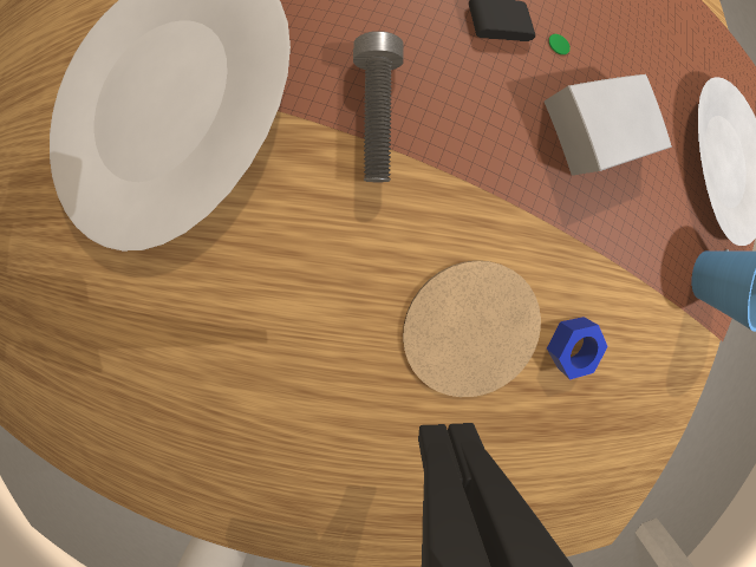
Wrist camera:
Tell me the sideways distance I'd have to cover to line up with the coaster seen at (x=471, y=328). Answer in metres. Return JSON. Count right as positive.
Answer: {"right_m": 0.037}
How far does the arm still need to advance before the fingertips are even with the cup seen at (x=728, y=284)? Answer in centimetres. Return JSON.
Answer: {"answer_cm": 5.3}
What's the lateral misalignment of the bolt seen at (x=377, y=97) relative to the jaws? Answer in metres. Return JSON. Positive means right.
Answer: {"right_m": -0.026}
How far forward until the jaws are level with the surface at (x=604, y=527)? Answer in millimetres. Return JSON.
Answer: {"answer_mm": 102}
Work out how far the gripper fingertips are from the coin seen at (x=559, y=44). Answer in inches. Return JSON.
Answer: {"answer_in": 10.3}
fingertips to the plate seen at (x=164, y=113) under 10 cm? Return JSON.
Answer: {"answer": false}
